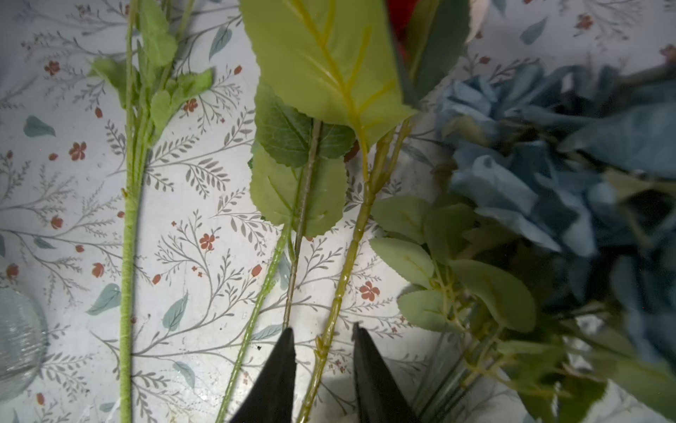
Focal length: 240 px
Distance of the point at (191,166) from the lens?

About 20.5 centimeters from the camera.

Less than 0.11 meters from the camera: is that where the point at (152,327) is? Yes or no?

no

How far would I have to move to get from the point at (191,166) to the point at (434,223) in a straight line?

Approximately 19.8 centimeters.

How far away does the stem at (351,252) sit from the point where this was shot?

Looks like 17.5 centimeters.

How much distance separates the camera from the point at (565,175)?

About 10.3 centimeters.

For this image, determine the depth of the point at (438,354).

It's 18.0 centimeters away.

